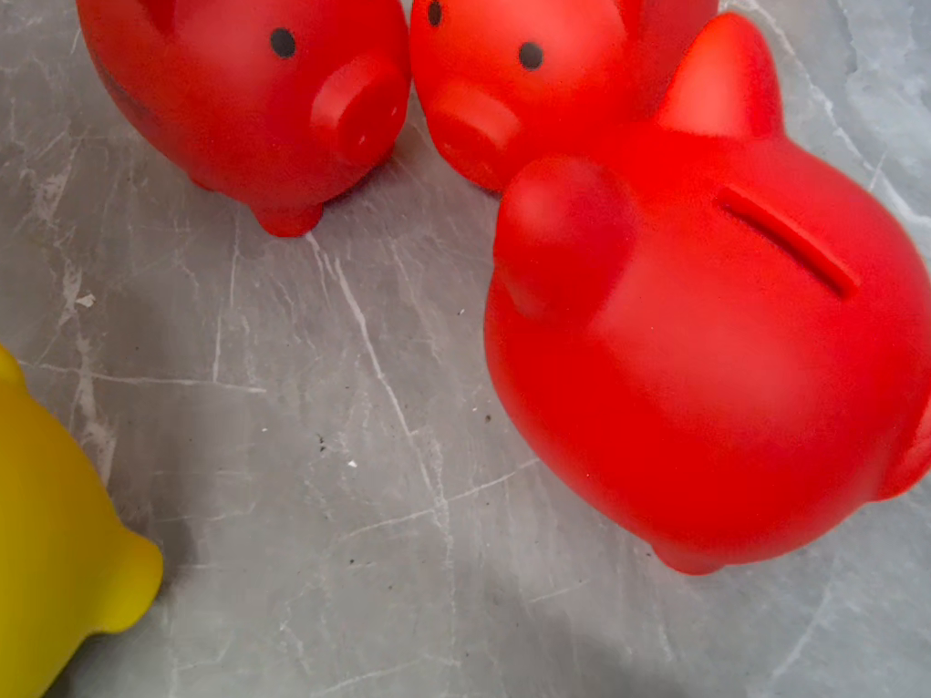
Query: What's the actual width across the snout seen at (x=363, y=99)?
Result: 1.2 inches
